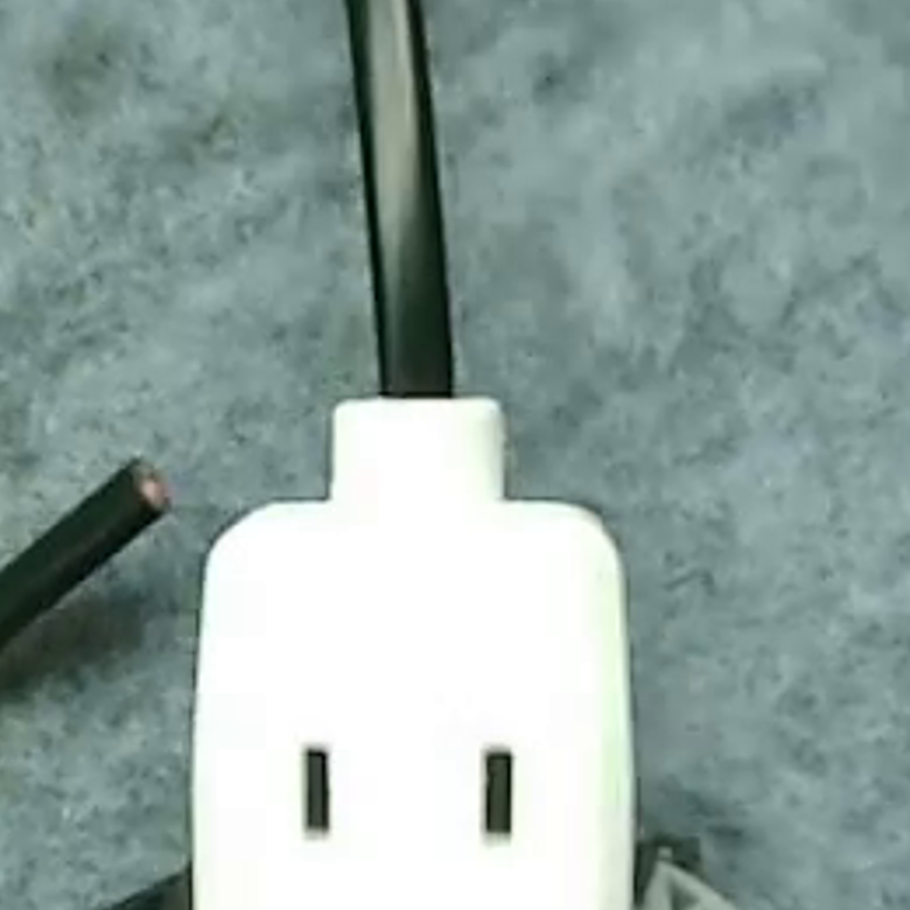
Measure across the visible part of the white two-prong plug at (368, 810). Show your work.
Real size ≈ 3.0 cm
Edge pixels: (194, 810), (631, 810)
Size in the image = 631 − 194 = 437 px
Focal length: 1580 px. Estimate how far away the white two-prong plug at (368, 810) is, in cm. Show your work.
Depth = focal length × real size / size in the image = 1580 × 3.0 / 437 = 10.8 cm
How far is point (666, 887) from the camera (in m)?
0.116
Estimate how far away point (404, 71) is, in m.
0.110
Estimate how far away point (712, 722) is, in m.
0.126
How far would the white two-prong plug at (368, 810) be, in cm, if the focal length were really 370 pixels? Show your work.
Depth = focal length × real size / size in the image = 370 × 3.0 / 437 = 2.5 cm
